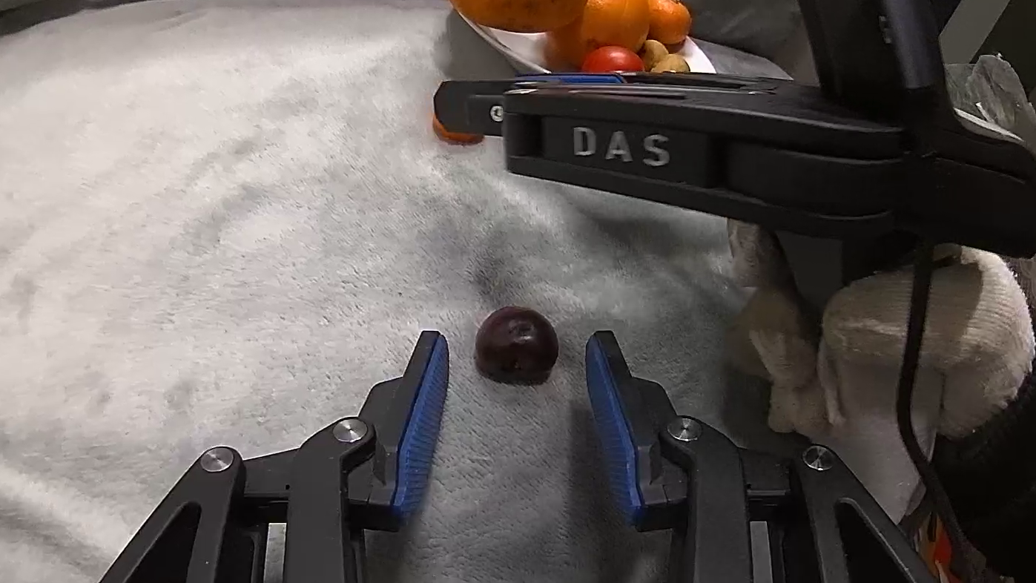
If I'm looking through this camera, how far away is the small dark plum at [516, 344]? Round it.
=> 12 cm
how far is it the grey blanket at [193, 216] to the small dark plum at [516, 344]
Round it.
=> 12 cm
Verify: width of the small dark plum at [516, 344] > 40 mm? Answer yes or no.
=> no
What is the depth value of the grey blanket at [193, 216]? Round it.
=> 13 cm
